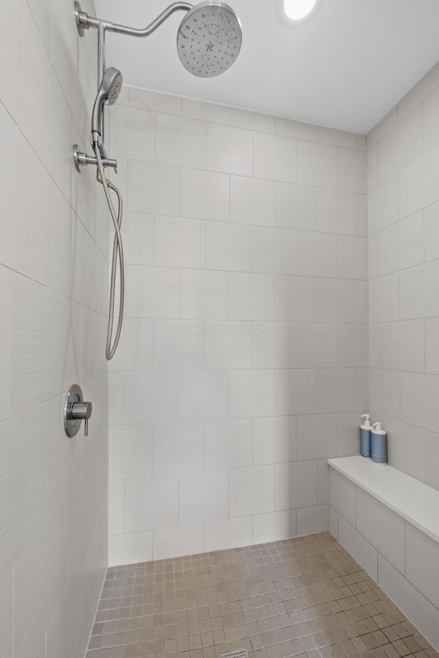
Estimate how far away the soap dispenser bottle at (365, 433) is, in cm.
161.7
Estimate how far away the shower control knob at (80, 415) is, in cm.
80.8
